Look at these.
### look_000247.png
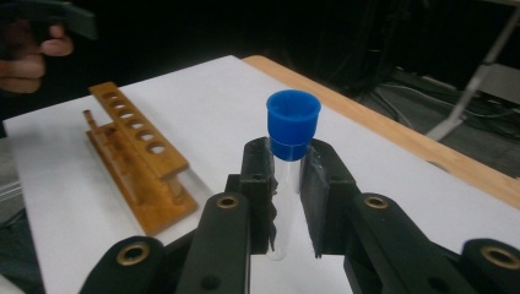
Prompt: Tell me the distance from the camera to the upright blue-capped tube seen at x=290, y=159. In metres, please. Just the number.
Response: 0.08

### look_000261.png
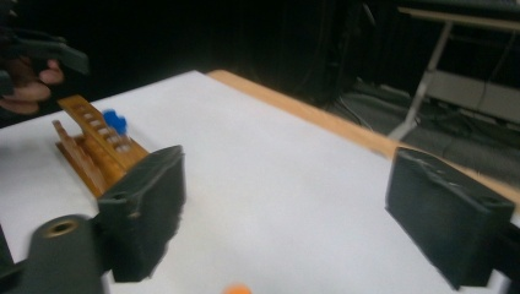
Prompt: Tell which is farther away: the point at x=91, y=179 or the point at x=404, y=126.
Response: point at x=404, y=126

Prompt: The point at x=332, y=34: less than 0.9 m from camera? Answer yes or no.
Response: No

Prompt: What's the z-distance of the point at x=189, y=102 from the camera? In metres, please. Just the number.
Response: 0.63

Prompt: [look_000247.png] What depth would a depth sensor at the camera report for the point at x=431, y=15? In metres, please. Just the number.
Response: 1.79

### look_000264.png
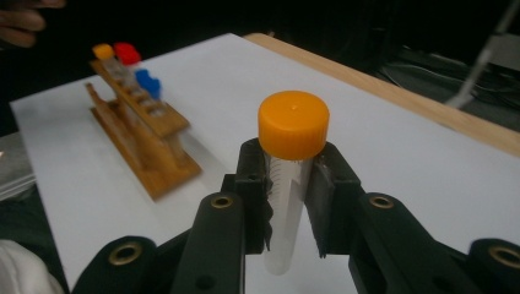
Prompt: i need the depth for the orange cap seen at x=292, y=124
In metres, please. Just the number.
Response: 0.06

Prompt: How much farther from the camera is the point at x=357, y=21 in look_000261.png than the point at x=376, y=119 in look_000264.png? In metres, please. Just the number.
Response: 1.06

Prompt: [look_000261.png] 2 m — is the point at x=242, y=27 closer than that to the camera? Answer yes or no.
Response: Yes

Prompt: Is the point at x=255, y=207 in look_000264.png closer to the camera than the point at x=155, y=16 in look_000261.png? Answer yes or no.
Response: Yes

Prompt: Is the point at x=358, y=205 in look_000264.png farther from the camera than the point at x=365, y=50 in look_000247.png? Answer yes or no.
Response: No

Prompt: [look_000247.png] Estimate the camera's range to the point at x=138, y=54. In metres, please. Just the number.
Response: 1.24

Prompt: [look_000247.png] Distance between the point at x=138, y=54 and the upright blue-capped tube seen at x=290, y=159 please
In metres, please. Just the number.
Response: 1.37

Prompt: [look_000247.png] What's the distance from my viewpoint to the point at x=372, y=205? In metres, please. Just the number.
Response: 0.07

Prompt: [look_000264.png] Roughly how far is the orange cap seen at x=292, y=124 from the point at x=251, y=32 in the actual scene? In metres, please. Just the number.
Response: 1.75

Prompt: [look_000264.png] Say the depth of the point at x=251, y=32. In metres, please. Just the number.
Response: 1.66

